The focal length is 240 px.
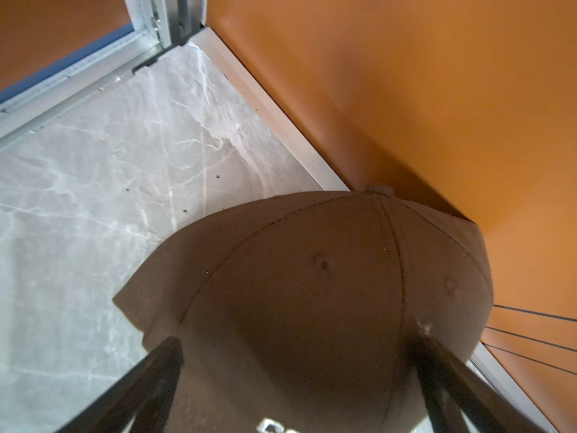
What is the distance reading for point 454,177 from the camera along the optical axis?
0.456 feet

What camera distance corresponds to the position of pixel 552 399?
23.6 centimetres

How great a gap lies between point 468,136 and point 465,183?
0.030 metres

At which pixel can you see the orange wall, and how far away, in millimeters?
(487, 112), 105 millimeters

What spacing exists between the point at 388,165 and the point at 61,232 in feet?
0.654

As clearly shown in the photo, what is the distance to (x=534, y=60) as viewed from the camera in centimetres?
8.3

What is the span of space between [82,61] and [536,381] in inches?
18.28

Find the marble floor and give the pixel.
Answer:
[74,188]

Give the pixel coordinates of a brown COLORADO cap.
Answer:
[318, 270]

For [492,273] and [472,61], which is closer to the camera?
[472,61]

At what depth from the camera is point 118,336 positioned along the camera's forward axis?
0.138 metres

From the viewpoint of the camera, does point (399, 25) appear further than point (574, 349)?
No

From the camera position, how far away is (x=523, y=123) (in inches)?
3.86

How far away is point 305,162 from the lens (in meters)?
0.192

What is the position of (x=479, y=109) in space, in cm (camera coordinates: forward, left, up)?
(10.6, -8.8, 4.6)

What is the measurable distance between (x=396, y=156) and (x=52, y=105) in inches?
8.22

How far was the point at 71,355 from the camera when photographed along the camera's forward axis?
13.1cm

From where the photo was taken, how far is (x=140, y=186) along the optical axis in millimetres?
150

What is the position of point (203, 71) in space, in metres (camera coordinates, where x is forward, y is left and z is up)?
(0.171, 0.059, 0.095)

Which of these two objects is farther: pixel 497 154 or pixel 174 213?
pixel 174 213
